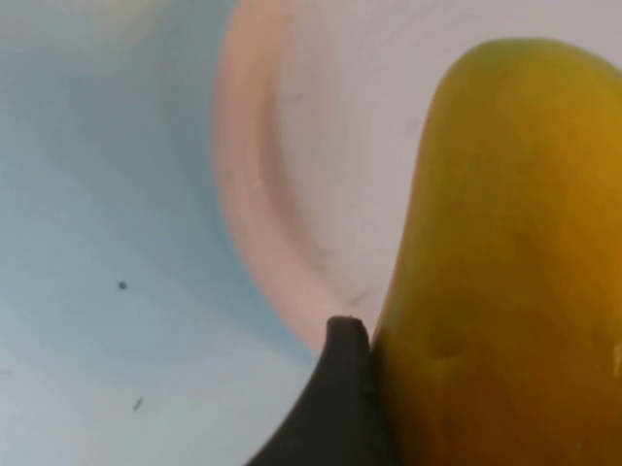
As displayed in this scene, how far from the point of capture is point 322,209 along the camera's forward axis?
21.2 centimetres

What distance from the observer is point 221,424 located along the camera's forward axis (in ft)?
0.791

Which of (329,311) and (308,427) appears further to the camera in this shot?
(329,311)

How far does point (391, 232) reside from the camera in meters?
0.211

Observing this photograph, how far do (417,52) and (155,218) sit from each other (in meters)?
0.111

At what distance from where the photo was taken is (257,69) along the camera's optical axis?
20.1 centimetres

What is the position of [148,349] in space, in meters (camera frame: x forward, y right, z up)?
(0.236, -0.064, -0.043)

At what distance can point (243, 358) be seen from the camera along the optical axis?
23.2cm

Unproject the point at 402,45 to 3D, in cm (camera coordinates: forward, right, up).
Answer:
(19.6, 3.2, 6.5)

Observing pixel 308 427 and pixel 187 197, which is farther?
pixel 187 197

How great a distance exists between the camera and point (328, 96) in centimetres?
20.2

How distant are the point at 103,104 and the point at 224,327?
3.73 inches

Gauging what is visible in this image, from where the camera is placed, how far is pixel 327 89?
0.662 feet

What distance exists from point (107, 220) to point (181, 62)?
66 millimetres

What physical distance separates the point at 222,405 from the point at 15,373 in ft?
0.288

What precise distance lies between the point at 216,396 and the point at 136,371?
34mm

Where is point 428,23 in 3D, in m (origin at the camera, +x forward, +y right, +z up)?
(0.193, 0.040, 0.071)

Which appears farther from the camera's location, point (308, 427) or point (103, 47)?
point (103, 47)

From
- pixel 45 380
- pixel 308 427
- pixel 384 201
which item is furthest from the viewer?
pixel 45 380

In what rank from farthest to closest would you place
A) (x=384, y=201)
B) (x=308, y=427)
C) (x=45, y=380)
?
(x=45, y=380), (x=384, y=201), (x=308, y=427)

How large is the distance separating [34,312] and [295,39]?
0.487 feet

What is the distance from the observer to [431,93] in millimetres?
198

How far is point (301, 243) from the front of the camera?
0.215 m
